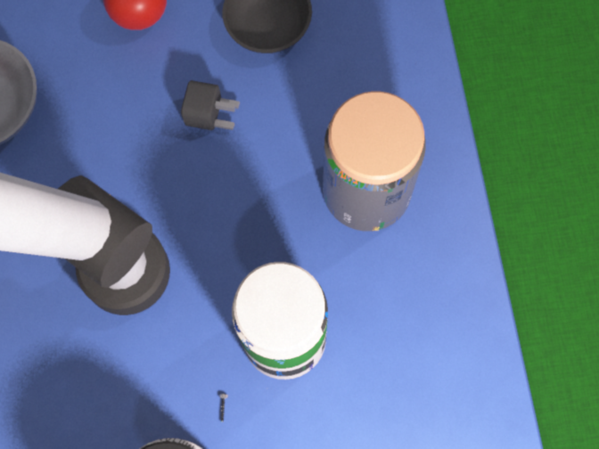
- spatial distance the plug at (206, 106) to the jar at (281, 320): 25.2 centimetres.
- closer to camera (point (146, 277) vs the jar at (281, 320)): The jar at (281, 320).
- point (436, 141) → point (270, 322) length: 28.4 centimetres.
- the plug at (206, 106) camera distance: 84.1 centimetres.
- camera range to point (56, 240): 59.5 centimetres.
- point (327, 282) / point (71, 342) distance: 23.4 centimetres.
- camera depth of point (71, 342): 81.5 centimetres.
